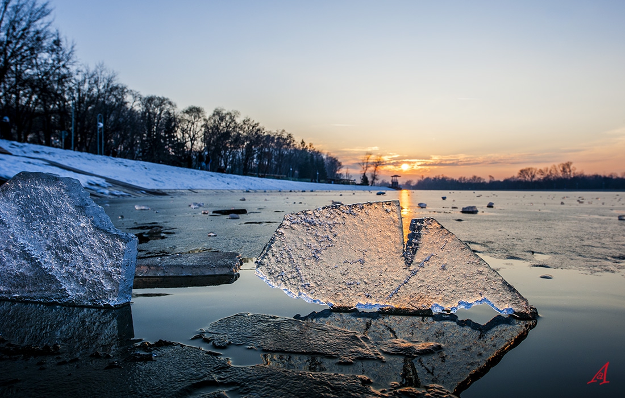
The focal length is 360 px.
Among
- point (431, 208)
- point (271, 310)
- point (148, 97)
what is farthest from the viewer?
point (148, 97)

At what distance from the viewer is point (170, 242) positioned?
3613mm

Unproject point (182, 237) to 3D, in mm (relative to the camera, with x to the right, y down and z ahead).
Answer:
(-1419, 423, 3932)

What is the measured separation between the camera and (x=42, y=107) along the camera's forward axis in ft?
105

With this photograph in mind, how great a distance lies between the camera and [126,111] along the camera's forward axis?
46.2 m

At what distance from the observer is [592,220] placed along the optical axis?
6.62 meters

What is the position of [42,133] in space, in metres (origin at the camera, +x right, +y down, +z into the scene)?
(-31.48, -7.60, 42.19)

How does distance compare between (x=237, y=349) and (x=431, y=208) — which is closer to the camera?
(x=237, y=349)

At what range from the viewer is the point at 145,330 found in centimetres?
147

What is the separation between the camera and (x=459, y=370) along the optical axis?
3.74 feet

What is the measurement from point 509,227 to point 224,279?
460cm

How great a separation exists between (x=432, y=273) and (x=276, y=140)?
7130 cm

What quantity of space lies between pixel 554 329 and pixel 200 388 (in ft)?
4.56

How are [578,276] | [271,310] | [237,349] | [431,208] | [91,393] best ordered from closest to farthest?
[91,393] < [237,349] < [271,310] < [578,276] < [431,208]

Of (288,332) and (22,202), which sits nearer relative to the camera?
(288,332)

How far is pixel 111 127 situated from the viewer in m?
41.9

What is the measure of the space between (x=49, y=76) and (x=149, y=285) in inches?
1101

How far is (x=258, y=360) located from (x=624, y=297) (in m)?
1.98

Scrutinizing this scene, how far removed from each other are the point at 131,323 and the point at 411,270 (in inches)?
50.6

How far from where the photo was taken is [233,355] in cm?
125

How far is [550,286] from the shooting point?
2.11 meters

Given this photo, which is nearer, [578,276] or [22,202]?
[22,202]

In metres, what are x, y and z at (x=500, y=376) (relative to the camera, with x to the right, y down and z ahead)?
(0.57, 0.54, 1.10)
